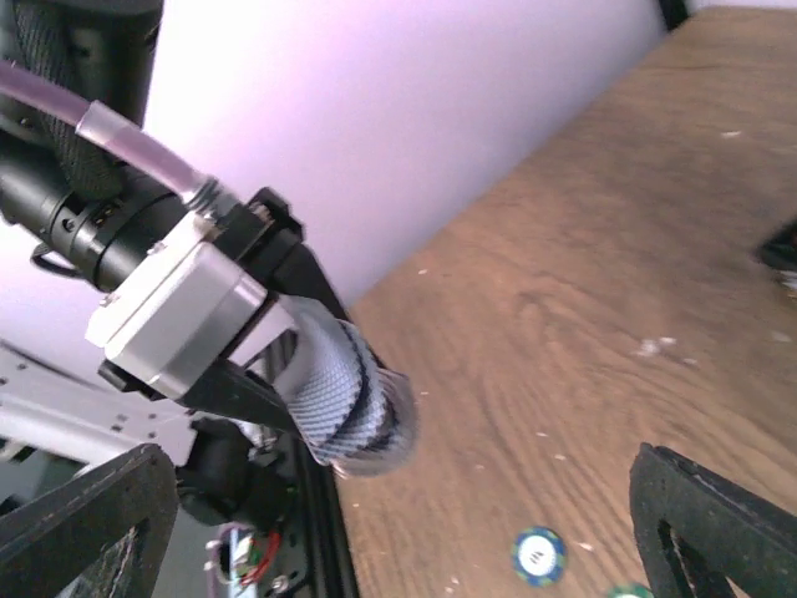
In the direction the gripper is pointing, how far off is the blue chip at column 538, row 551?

Approximately 6.8 inches

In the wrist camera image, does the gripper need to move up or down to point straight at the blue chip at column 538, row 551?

Down

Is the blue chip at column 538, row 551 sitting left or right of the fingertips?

Right

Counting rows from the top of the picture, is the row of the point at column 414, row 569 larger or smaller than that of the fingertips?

Larger

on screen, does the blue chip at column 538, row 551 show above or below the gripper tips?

Below

